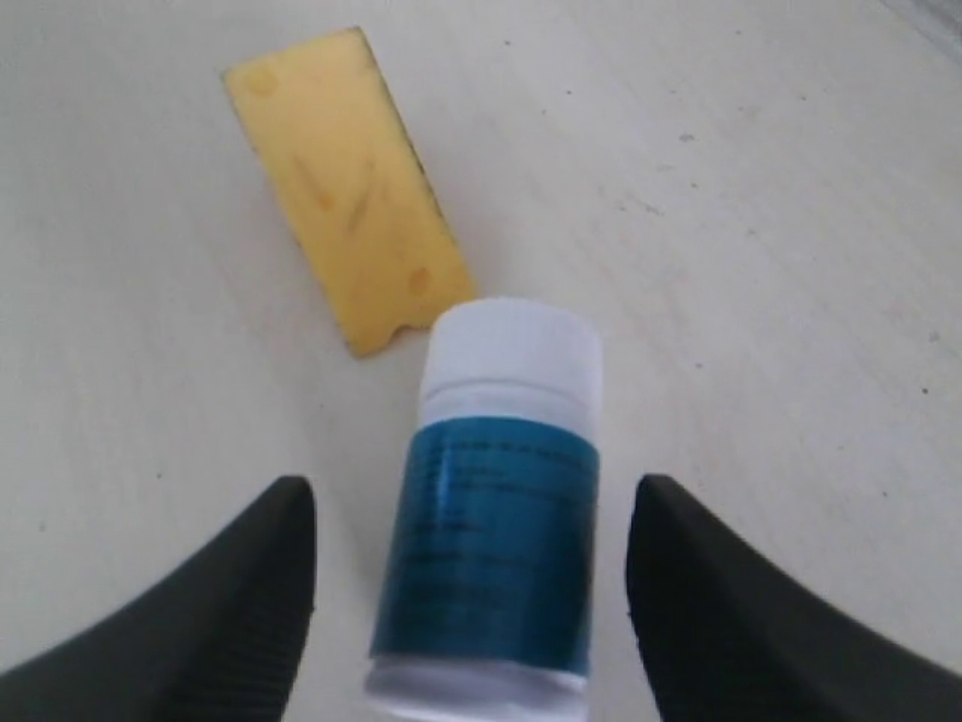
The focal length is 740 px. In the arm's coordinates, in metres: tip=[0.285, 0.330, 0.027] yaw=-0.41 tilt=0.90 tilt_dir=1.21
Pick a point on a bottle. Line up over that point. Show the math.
Bottle: pixel (496, 512)
Where the gripper would land: (475, 526)
Offset right in the image ≈ 0.004 m
Offset up in the image ≈ -0.002 m
Image right, in the arm's axes = (cos(yaw), sin(yaw)) = (cos(-0.41), sin(-0.41)) = (0.917, -0.399)
Image up, in the arm's axes = (-sin(yaw), cos(yaw)) = (0.399, 0.917)
Move = offset right * image right + offset up * image up = 0.004 * (0.917, -0.399) + (-0.002) * (0.399, 0.917) = (0.003, -0.003) m
Target = tip + move = (0.285, 0.330) + (0.003, -0.003) = (0.288, 0.327) m
Distance to move = sqrt(0.003^2 + (-0.003)^2) = 0.004 m
Lined up to begin with (within 0.02 m)? 0.004 < 0.02, so yes
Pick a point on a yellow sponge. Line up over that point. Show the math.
Yellow sponge: pixel (344, 181)
Where the gripper would land: (475, 526)
Offset right in the image ≈ -0.031 m
Offset up in the image ≈ 0.082 m
Image right, in the arm's axes = (cos(yaw), sin(yaw)) = (cos(-0.41), sin(-0.41)) = (0.917, -0.399)
Image up, in the arm's axes = (-sin(yaw), cos(yaw)) = (0.399, 0.917)
Move = offset right * image right + offset up * image up = -0.031 * (0.917, -0.399) + 0.082 * (0.399, 0.917) = (0.004, 0.088) m
Target = tip + move = (0.285, 0.330) + (0.004, 0.088) = (0.289, 0.418) m
Distance to move = sqrt(0.004^2 + 0.088^2) = 0.088 m
Lined up to begin with (within 0.02 m)? 0.088 >= 0.02, so no
